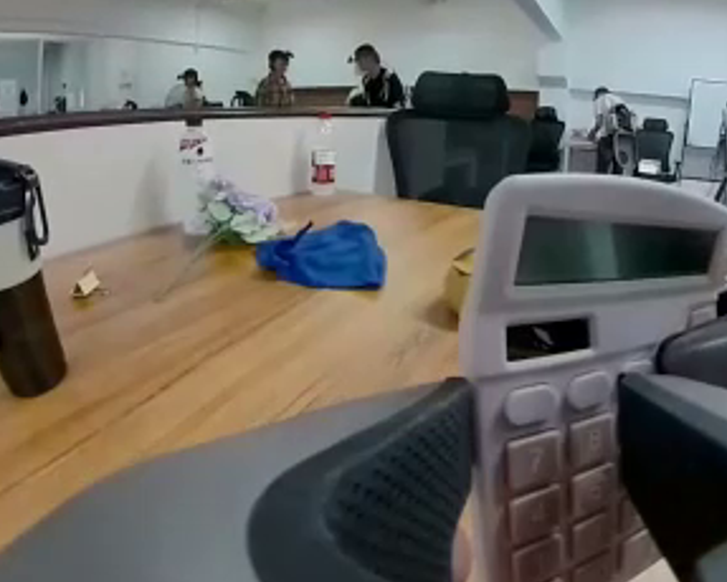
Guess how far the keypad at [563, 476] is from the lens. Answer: Approximately 9.9 cm
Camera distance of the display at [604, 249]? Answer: Approximately 8.9 cm
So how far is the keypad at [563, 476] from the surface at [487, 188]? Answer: Approximately 124.4 cm
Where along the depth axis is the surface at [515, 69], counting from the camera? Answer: Approximately 394.8 cm
